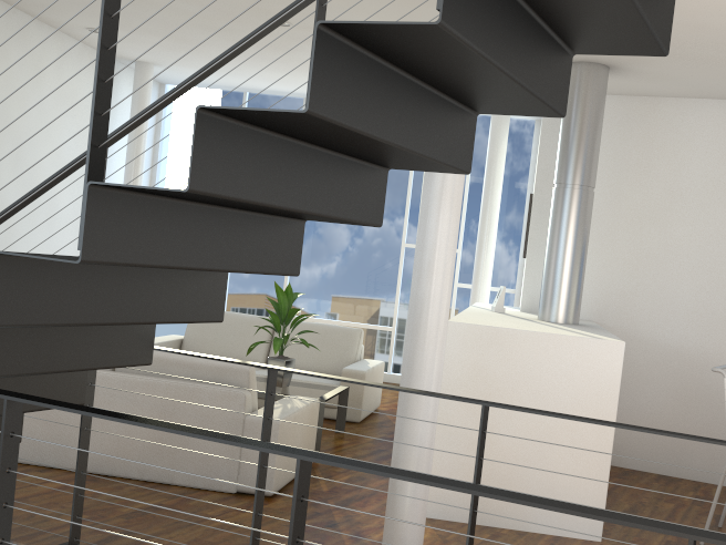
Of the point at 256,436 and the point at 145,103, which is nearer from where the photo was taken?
the point at 256,436

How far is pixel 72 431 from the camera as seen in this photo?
434 cm

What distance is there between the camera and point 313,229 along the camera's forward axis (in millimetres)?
8770

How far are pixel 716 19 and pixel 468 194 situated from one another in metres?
4.61

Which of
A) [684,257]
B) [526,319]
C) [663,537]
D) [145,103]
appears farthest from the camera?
[145,103]

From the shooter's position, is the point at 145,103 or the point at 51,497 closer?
the point at 51,497

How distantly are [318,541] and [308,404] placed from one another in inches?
43.6

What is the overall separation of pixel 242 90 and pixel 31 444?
4.99 m

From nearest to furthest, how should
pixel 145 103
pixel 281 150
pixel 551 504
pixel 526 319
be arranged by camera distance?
1. pixel 551 504
2. pixel 281 150
3. pixel 526 319
4. pixel 145 103

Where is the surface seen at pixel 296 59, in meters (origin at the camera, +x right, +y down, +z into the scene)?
(-0.47, -1.50, 7.03)

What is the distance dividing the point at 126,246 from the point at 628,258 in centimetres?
414

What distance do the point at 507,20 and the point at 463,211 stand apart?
650 cm

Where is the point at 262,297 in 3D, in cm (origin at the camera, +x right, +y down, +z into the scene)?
(-89, 22, 884)

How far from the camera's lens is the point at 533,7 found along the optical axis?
2.16m

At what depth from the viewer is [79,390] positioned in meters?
3.18

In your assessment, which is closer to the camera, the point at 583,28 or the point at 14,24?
the point at 583,28

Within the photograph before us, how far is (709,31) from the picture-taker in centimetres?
417

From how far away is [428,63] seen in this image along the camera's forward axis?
208cm

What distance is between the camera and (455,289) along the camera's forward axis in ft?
28.0

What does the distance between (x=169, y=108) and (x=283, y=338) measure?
4.03 metres

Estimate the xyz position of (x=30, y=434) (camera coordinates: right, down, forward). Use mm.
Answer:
(-1455, 712, 4369)

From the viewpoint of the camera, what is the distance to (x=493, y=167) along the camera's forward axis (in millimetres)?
7458

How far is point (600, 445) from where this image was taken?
13.2 ft
